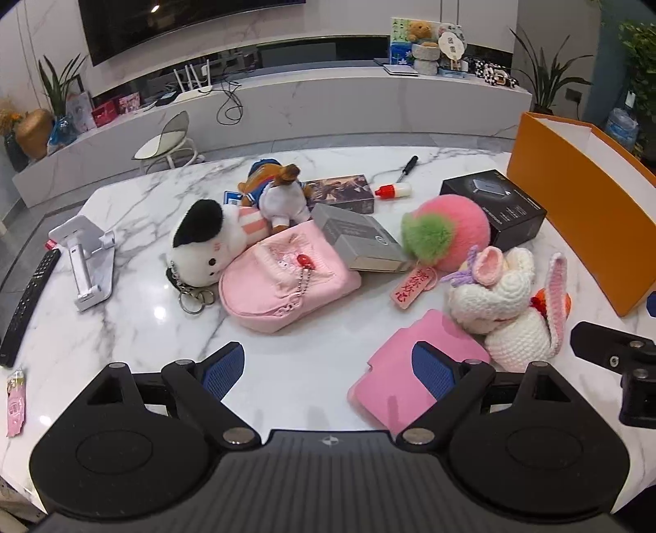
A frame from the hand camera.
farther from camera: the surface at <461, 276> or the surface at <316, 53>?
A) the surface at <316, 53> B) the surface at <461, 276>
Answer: A)
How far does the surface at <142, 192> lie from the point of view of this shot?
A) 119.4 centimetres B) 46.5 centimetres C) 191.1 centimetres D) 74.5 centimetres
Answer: B)
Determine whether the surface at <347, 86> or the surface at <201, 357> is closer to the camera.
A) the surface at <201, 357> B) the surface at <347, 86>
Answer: A)
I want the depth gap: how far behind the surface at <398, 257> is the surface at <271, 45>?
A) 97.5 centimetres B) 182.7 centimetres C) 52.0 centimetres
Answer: A)
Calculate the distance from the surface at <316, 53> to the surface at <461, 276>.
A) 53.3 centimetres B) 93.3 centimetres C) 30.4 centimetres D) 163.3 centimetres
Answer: D)
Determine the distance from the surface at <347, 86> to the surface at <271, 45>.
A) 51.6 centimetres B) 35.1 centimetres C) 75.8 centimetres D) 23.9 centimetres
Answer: A)
